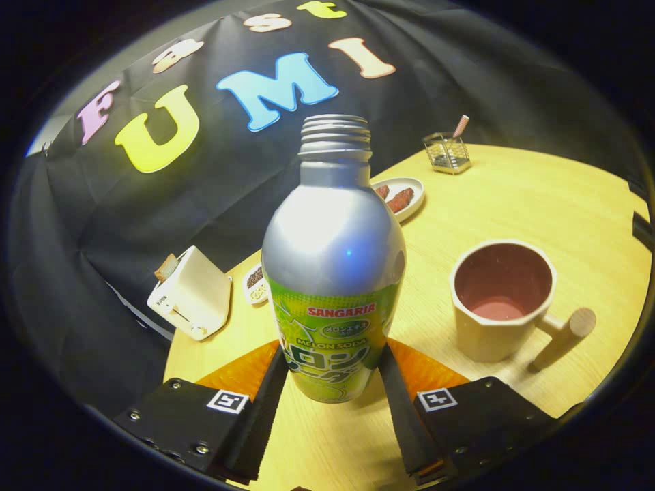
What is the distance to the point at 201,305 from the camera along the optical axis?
0.371m

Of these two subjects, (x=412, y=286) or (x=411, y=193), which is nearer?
(x=412, y=286)

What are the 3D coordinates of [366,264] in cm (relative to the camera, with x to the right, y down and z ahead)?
(1.3, 0.8, 7.5)

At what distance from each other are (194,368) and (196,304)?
176mm

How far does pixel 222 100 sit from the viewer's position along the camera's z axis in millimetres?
508

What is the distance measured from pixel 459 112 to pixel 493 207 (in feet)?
2.640

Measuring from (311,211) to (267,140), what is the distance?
670 millimetres

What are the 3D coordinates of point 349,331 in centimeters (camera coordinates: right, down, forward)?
(0.9, 4.1, 8.6)

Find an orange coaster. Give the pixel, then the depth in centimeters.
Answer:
[236, 374], 9.1 centimeters

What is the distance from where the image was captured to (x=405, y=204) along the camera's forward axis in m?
0.420

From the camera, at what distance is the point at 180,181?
0.562 m

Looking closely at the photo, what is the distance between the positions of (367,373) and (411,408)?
55 mm

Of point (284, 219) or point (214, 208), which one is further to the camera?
point (214, 208)

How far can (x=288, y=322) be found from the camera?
3.57 inches

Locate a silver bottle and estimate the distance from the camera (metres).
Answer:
(333, 265), 0.073 metres

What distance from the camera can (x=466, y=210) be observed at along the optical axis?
1.120ft

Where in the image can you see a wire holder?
(447, 152)

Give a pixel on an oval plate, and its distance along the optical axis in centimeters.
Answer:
(400,196), 45.3 centimeters

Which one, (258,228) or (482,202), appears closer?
(482,202)

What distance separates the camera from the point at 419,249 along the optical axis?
33.5 centimetres

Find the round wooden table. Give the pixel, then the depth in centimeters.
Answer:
(504, 198), 30.8 centimeters

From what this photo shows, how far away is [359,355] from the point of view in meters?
0.097

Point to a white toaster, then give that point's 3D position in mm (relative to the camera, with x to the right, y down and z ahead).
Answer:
[190, 294], at (-260, 104, 358)
